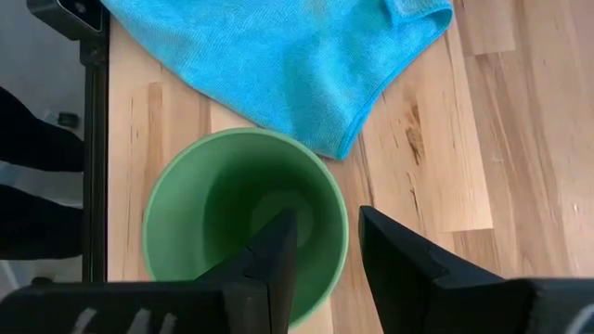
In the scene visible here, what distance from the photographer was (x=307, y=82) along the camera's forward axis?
0.244m

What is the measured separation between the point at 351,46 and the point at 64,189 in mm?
1252

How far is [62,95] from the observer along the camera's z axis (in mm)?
1157

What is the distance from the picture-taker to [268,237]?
77 mm

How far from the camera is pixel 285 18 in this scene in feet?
0.801

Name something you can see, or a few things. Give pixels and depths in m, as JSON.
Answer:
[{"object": "green cup", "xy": [243, 218], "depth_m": 0.224}]

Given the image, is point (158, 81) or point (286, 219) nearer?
point (286, 219)

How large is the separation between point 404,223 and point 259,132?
0.161 metres

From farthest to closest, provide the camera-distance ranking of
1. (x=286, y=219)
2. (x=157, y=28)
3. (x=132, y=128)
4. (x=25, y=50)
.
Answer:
(x=25, y=50) > (x=132, y=128) > (x=157, y=28) > (x=286, y=219)

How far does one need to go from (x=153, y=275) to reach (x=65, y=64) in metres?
1.445

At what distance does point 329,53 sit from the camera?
0.252 metres

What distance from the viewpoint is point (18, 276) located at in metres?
1.014

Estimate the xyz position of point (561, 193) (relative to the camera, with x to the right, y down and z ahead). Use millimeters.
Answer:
(203, 21, 234)

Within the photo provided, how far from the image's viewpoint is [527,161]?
9.41 inches

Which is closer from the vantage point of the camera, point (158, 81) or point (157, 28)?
point (157, 28)

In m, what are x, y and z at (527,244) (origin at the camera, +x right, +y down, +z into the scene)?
(0.174, 0.060, 0.231)

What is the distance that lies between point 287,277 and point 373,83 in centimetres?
20.2

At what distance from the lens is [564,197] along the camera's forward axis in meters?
0.234
